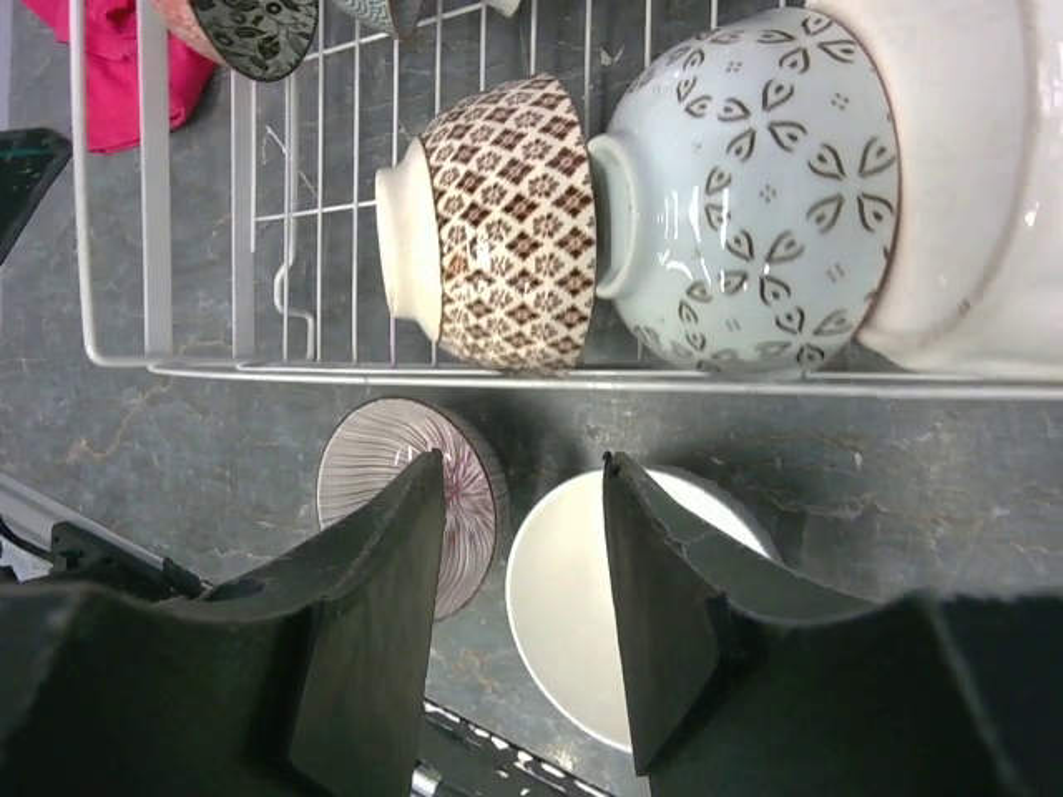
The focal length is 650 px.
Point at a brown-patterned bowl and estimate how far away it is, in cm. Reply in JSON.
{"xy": [485, 208], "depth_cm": 20.3}
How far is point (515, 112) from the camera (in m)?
0.207
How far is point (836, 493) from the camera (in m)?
0.279
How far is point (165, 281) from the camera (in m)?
0.324
